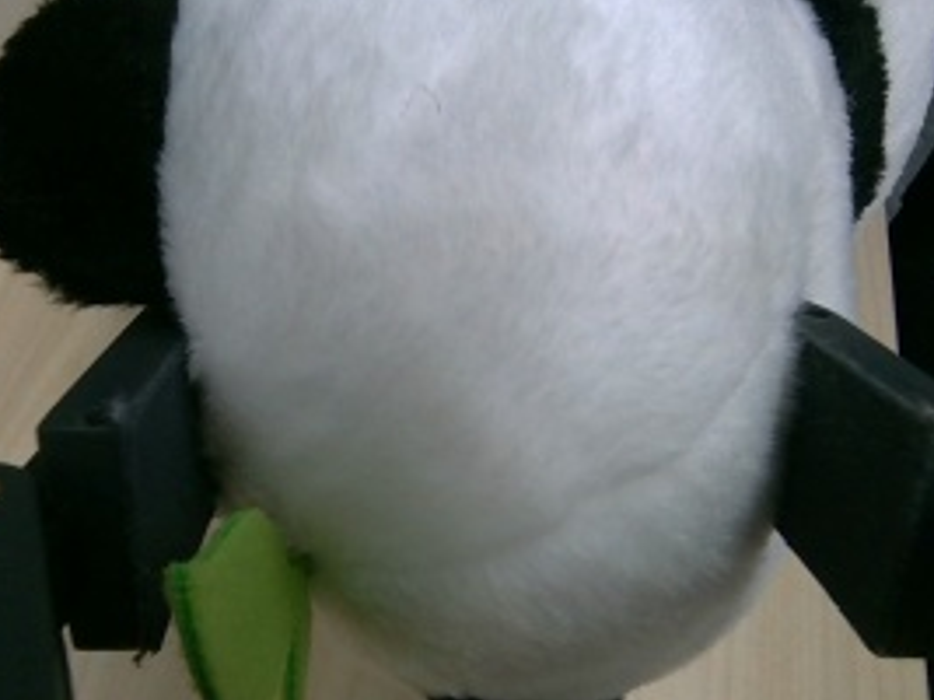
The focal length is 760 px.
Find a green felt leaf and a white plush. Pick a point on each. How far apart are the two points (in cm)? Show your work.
Green felt leaf: at (236, 589), depth ~ 7.1 cm
White plush: at (508, 169), depth ~ 7.4 cm
Offset across the image ~ 4.7 cm
Depth offset = 7.4 - 7.1 = 0.3 cm
Straight-line distance = sqrt(offset across the image**2 + depth offset**2) = sqrt(4.7**2 + 0.3**2) = 4.7 cm
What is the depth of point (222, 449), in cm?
8.6
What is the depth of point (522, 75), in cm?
7.5
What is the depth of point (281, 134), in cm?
7.5
